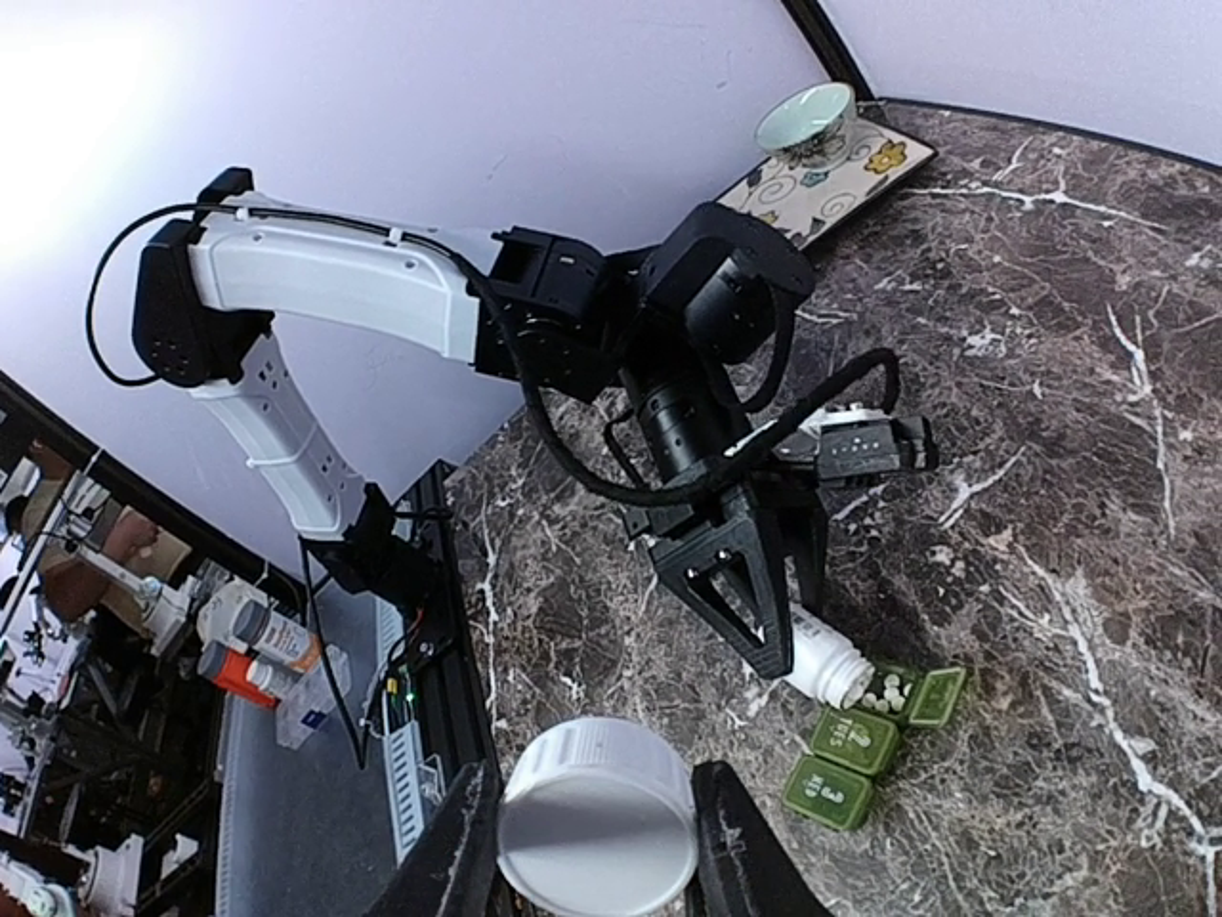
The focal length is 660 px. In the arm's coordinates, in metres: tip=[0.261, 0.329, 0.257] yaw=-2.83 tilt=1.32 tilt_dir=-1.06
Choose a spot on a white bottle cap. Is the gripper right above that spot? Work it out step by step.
White bottle cap: pixel (596, 835)
Spot straight below the gripper: (595, 792)
Gap right in the picture ≈ 0.007 m
Gap up in the picture ≈ -0.010 m
Picture right, in the arm's axes = (cos(yaw), sin(yaw)) = (cos(-2.83), sin(-2.83)) = (-0.952, -0.307)
Picture up, in the arm's axes = (-sin(yaw), cos(yaw)) = (0.307, -0.952)
Move = gap right × picture right + gap up × picture up = 0.007 × (-0.952, -0.307) + (-0.010) × (0.307, -0.952) = (-0.010, 0.007) m
New position = tip + move = (0.261, 0.329) + (-0.010, 0.007) = (0.251, 0.336) m
Distance to move = √((-0.010)² + 0.007²) = 0.012 m
Lined up (within 0.02 m)? 0.012 < 0.02, so yes
